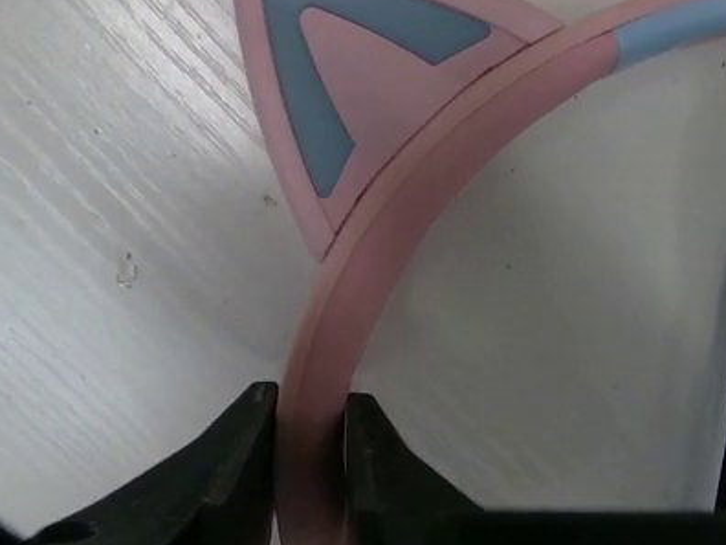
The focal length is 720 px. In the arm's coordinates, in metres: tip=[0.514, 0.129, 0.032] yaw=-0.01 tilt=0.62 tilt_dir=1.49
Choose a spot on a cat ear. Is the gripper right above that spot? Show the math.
Cat ear: pixel (360, 39)
Where the gripper would land: (308, 402)
Gap right in the picture ≈ 0.009 m
Gap up in the picture ≈ 0.069 m
Picture right, in the arm's axes = (cos(yaw), sin(yaw)) = (cos(-0.01), sin(-0.01)) = (1.000, -0.010)
Picture up, in the arm's axes = (-sin(yaw), cos(yaw)) = (0.010, 1.000)
Move = gap right × picture right + gap up × picture up = 0.009 × (1.000, -0.010) + 0.069 × (0.010, 1.000) = (0.010, 0.069) m
Goal = tip + move = (0.514, 0.129) + (0.010, 0.069) = (0.524, 0.198) m
Length of the move = √(0.010² + 0.069²) = 0.070 m
Lined up (within 0.02 m)? 0.070 ≥ 0.02, so no
